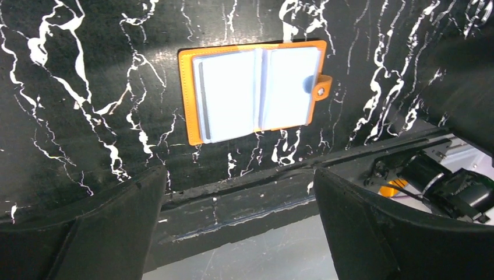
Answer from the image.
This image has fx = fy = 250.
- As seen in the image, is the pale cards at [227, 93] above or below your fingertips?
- above
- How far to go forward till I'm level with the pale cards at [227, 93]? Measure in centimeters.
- about 12.1 centimeters
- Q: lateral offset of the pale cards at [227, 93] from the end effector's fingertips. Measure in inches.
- 0.5 inches left
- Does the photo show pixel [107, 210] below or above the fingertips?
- below
